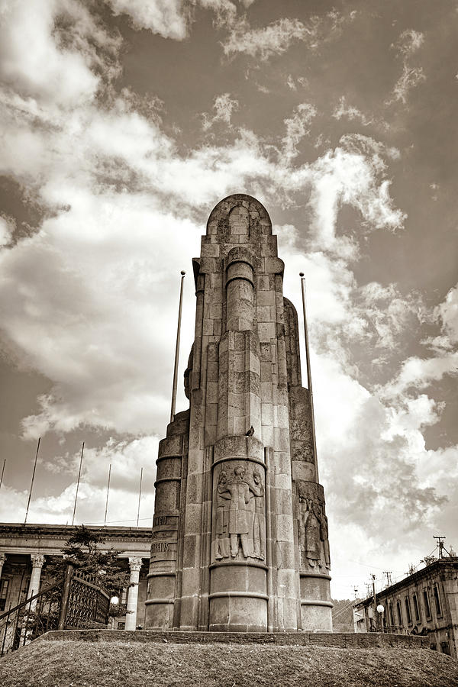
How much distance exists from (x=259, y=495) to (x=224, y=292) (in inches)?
259

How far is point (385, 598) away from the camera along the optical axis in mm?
72188

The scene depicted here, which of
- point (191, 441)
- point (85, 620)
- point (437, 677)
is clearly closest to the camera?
point (437, 677)

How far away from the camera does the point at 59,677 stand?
765 cm

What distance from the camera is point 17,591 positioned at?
200 ft

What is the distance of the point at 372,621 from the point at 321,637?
68.0 metres

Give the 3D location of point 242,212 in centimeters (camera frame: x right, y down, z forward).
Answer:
(46, -449, 1884)

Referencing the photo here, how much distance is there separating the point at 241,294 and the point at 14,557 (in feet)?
165

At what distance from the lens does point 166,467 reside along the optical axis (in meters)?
15.2

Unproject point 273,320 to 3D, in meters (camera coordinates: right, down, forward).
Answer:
(1.37, -0.69, 16.91)

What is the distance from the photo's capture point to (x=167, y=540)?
1420 centimetres

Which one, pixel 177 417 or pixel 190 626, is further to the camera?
pixel 177 417

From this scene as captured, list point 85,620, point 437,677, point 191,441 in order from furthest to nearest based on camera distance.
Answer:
point 191,441 → point 85,620 → point 437,677

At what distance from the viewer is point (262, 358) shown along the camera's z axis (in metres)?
16.1

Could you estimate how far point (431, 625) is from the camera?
5353 centimetres

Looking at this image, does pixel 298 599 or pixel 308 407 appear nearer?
pixel 298 599

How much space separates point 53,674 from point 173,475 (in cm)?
740

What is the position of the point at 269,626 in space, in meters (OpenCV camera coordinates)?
(0.95, 6.55, 12.73)

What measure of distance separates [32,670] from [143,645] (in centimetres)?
179

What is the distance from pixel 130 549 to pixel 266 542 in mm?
43721

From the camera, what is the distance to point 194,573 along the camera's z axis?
44.0ft

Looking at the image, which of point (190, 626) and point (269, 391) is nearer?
point (190, 626)

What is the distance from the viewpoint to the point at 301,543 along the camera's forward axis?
14.5 m
